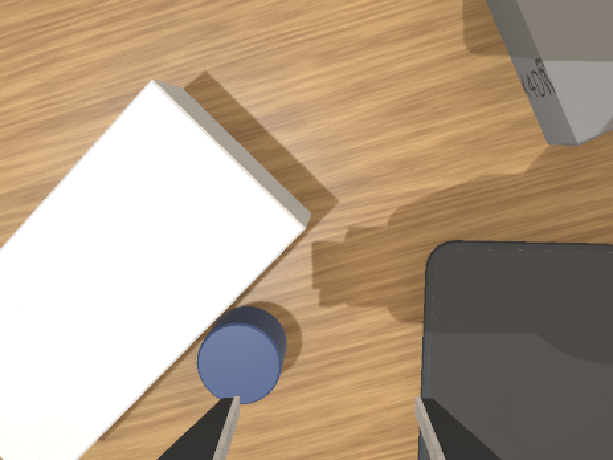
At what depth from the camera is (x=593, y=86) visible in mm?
184

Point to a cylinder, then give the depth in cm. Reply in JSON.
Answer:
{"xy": [242, 354], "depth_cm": 21.1}

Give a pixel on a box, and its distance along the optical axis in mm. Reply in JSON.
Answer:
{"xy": [106, 284], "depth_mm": 194}

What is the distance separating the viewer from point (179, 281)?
0.193 m

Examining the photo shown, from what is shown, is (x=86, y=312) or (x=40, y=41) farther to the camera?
(x=40, y=41)

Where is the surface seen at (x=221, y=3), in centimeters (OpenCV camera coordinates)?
(-3.0, -8.0, 21.6)

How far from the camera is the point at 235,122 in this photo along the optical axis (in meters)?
0.222

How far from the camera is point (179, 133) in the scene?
0.610ft

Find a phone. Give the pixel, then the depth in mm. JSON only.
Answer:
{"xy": [531, 370], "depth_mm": 221}

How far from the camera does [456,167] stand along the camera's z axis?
22.0 cm

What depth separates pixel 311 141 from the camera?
22.1cm

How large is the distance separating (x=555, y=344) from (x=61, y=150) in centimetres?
19.2

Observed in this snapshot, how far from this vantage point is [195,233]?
0.625 feet

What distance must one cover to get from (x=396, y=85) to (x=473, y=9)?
0.036 meters

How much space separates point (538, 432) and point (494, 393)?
22 millimetres

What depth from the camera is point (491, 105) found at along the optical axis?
21.6cm

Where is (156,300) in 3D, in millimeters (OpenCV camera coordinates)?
(-47, 22, 194)
